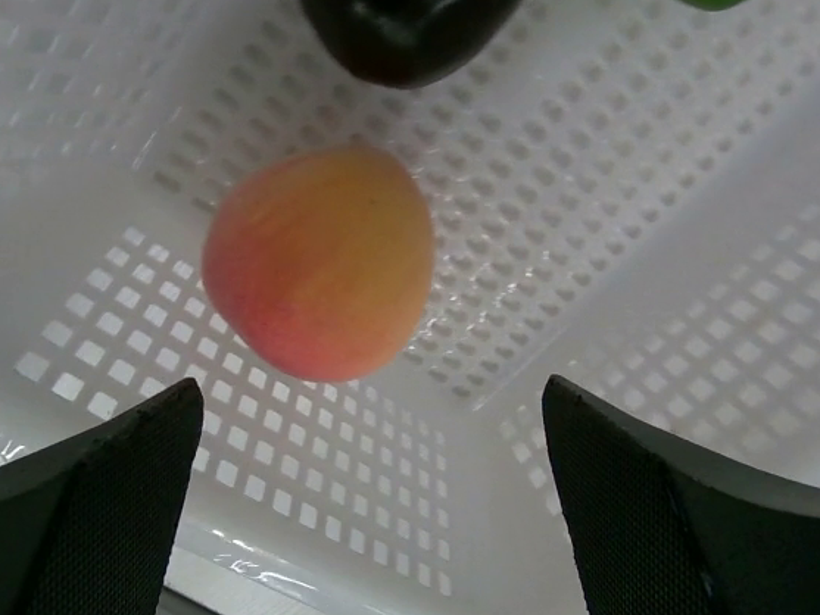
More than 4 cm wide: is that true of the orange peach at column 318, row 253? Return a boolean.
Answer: true
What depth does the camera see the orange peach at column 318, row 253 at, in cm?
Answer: approx. 16.3 cm
